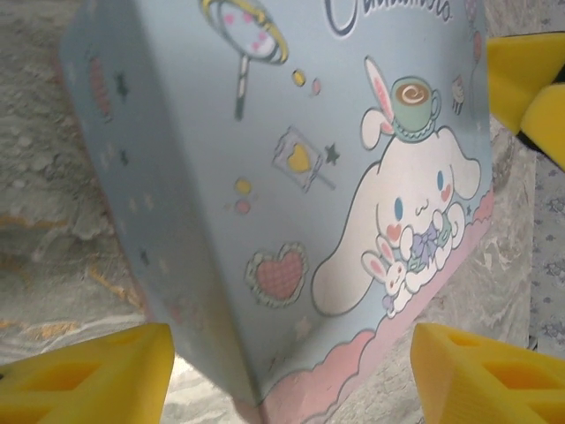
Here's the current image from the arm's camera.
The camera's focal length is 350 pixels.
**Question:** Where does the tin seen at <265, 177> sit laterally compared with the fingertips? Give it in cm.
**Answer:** left by 0.6 cm

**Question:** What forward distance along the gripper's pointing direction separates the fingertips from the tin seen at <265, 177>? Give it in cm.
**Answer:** around 0.5 cm

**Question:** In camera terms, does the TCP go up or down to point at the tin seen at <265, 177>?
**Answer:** up

